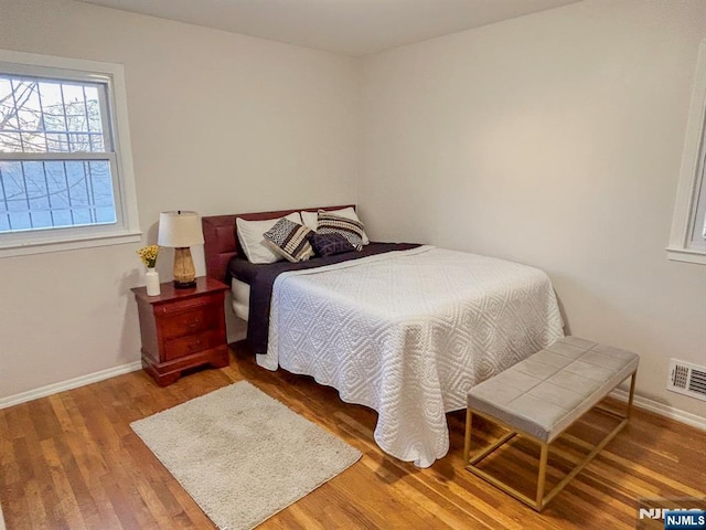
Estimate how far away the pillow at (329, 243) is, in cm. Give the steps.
Edges: (310, 244), (353, 245)
Actual size: about 33.5 cm
Size in pixels = sqrt((353 - 310)^2 + (245 - 244)^2) = 43 px
Focal length: about 430 px
Depth = focal length * actual size / size in pixels = 430 * 33.5 / 43 = 335.0 cm
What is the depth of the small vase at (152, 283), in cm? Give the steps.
Edges: (150, 267), (153, 296)
Actual size: about 18.8 cm
Size in pixels = sqrt((153 - 150)^2 + (296 - 267)^2) = 29 px
Depth = focal length * actual size / size in pixels = 430 * 18.8 / 29 = 278.8 cm
